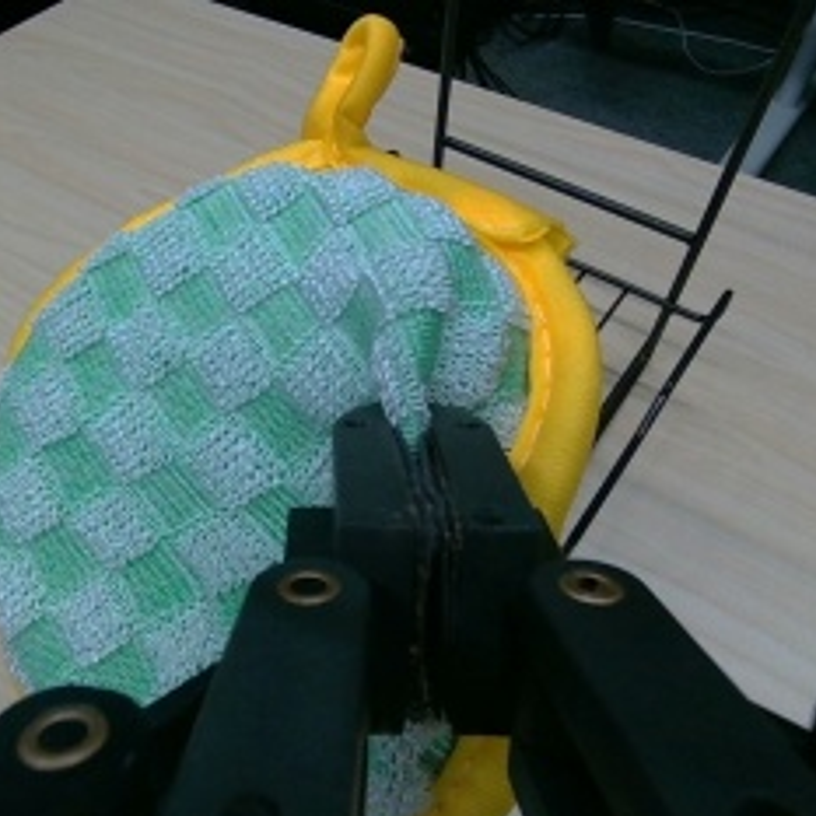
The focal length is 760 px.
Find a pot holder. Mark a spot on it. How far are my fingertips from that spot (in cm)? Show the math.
Where the fingertips would meet: at (398, 464), depth: about 11.2 cm
Pot holder: at (337, 285), depth: about 12.3 cm
Ahead = object depth - fingertip depth = 12.3 - 11.2 = 1.1 cm
Right of the fingertips: about -0.9 cm
Down from the fingertips: about -2.8 cm
Total distance = sqrt(ahead^2 + right^2 + down^2) = sqrt(1.1^2 + (-0.9)^2 + (-2.8)^2) = 3.1 cm
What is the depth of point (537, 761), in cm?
7.2
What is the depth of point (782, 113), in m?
1.423
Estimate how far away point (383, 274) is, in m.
0.118
